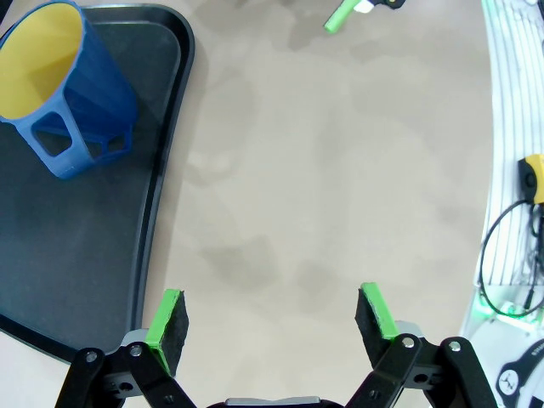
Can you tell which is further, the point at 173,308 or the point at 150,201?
the point at 150,201

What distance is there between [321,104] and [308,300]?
0.166m

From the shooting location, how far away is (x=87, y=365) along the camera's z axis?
8.4 centimetres

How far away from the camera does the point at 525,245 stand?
414 millimetres

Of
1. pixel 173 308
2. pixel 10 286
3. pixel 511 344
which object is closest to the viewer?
pixel 173 308

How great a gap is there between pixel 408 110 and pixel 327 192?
11.1 centimetres

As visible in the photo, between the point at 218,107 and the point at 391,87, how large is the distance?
15.7cm

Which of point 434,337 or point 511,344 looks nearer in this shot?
point 434,337

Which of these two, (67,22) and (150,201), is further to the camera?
(150,201)

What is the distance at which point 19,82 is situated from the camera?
13.5cm

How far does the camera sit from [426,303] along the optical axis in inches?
10.12

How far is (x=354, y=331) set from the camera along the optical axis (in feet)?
0.830

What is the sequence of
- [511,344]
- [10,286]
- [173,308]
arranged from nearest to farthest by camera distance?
[173,308] → [10,286] → [511,344]

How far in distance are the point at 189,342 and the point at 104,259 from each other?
103 mm

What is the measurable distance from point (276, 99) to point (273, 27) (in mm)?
74

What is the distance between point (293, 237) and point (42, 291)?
0.246m

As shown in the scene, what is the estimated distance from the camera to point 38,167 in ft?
0.760

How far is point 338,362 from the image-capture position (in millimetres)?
252

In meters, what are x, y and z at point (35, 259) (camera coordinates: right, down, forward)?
(-0.227, 0.048, 0.232)

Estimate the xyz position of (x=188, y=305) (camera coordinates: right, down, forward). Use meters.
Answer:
(-0.070, 0.081, 0.244)

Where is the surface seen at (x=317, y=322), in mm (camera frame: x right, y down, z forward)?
(40, 97, 251)

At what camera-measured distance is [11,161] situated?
0.229 m

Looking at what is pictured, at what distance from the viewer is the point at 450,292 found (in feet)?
0.849
